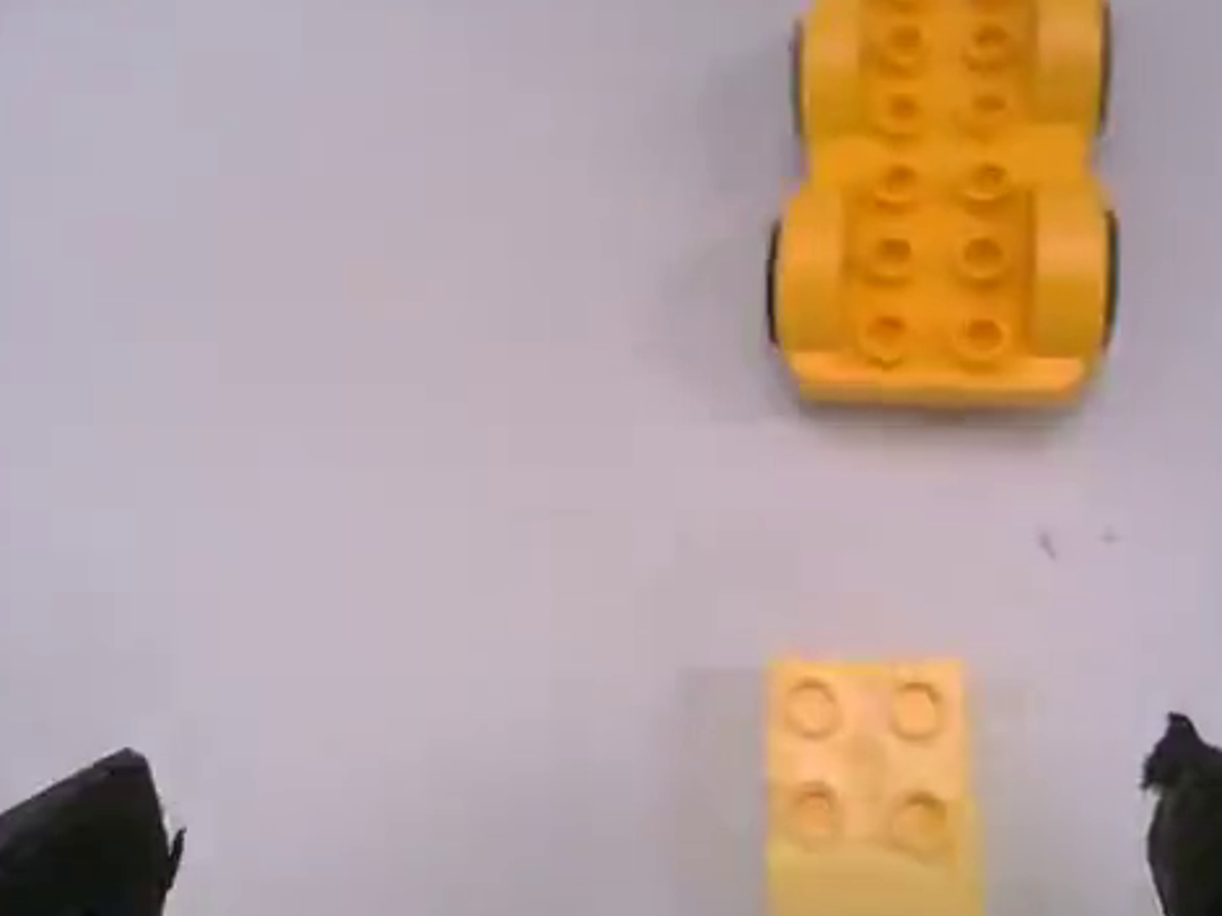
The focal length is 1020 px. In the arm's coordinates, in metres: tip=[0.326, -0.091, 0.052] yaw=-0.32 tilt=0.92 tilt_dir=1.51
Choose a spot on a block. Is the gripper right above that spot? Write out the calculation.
Block: pixel (873, 818)
Going straight down, the gripper lands at: (808, 834)
Gap right in the picture ≈ 0.010 m
Gap up in the picture ≈ 0.002 m
Picture right, in the arm's axes = (cos(yaw), sin(yaw)) = (cos(-0.32), sin(-0.32)) = (0.949, -0.315)
Picture up, in the arm's axes = (-sin(yaw), cos(yaw)) = (0.315, 0.949)
Move = gap right * picture right + gap up * picture up = 0.010 * (0.949, -0.315) + 0.002 * (0.315, 0.949) = (0.010, -0.001) m
Target = tip + move = (0.326, -0.091) + (0.010, -0.001) = (0.336, -0.092) m
Distance to move = sqrt(0.010^2 + (-0.001)^2) = 0.010 m
Lined up (within 0.02 m)? 0.010 < 0.02, so yes
